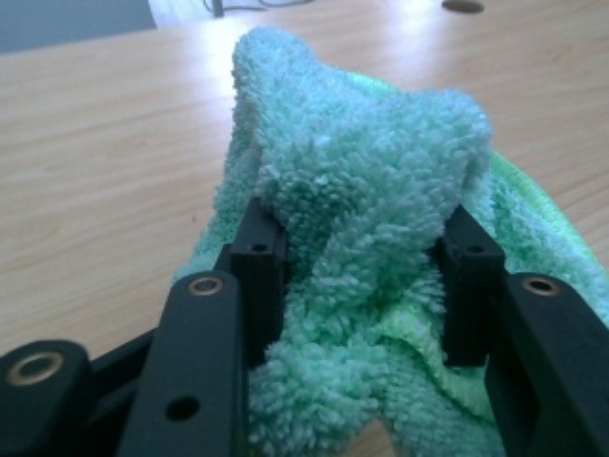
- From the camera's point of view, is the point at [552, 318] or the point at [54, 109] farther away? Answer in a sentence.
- Checking the point at [54, 109] against the point at [552, 318], the farther from the camera turns out to be the point at [54, 109].
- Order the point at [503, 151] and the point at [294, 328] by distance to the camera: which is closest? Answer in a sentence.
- When the point at [503, 151] and the point at [294, 328] are compared by distance to the camera, the closer is the point at [294, 328].
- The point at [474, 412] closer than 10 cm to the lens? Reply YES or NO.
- YES
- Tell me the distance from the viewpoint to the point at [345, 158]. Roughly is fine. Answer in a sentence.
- Measured from the camera, the point at [345, 158] is 8 cm away.
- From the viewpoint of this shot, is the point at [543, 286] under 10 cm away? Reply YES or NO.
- YES
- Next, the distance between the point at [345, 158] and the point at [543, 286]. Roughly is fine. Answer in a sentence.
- The point at [345, 158] and the point at [543, 286] are 4 cm apart.
